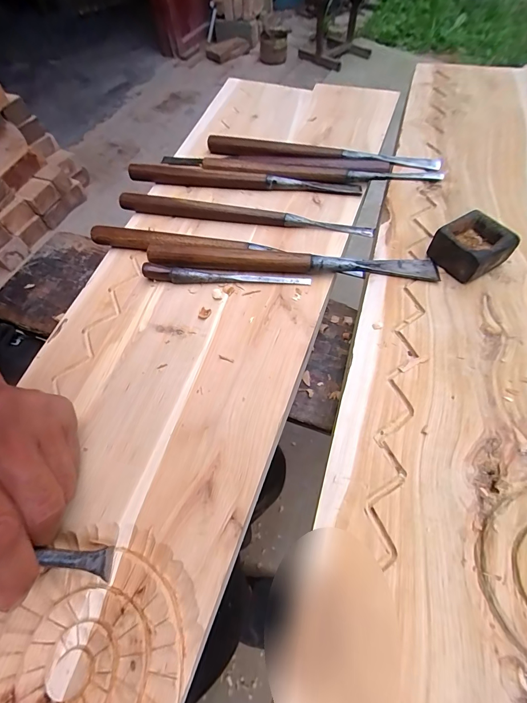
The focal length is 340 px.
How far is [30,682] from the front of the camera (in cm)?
16.7

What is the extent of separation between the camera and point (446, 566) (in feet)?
0.59

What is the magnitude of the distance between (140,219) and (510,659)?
16.82 inches

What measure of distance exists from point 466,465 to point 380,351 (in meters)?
0.09

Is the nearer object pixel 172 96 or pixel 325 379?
pixel 325 379

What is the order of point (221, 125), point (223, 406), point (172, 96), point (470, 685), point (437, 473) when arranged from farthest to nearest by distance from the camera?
1. point (172, 96)
2. point (221, 125)
3. point (223, 406)
4. point (437, 473)
5. point (470, 685)

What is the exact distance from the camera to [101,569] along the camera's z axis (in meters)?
0.19

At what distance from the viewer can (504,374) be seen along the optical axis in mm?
235

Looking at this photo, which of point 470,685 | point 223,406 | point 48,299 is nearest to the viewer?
point 470,685

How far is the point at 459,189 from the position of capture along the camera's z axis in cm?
34.2

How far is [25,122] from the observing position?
122.6 cm

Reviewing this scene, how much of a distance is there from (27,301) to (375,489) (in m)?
0.41

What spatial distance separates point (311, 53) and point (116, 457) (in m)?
2.47

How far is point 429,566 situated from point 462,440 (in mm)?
77

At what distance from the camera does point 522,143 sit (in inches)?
14.77

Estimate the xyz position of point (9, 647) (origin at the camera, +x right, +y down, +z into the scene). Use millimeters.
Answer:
(-132, 154, 175)

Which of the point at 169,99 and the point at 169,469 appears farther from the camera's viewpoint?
the point at 169,99

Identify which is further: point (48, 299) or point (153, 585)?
point (48, 299)

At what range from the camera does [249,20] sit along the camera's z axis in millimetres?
1907

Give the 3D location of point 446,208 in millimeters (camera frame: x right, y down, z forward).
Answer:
(178, -139, 327)

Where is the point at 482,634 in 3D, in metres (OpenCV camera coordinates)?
(0.108, 0.140, 0.166)

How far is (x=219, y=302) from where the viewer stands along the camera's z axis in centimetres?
29.0

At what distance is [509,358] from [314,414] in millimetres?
152
